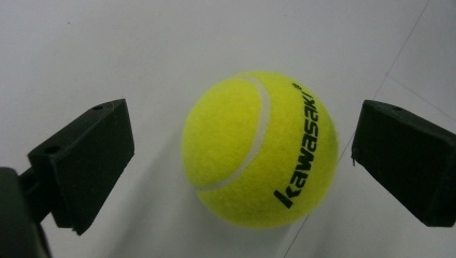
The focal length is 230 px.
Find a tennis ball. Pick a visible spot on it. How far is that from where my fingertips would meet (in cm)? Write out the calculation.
Where the fingertips would meet: at (238, 119), depth ≈ 10.8 cm
Tennis ball: at (260, 139), depth ≈ 7.2 cm
Ahead = object depth - fingertip depth = 7.2 - 10.8 = -3.6 cm
Right of the fingertips ≈ 0.5 cm
Down from the fingertips ≈ 0.8 cm
Total distance = √(ahead² + right² + down²) = √((-3.6)² + 0.5² + 0.8²) = 3.7 cm
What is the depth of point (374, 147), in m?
0.081
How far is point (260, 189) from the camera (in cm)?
7.4
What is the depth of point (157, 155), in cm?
13.1
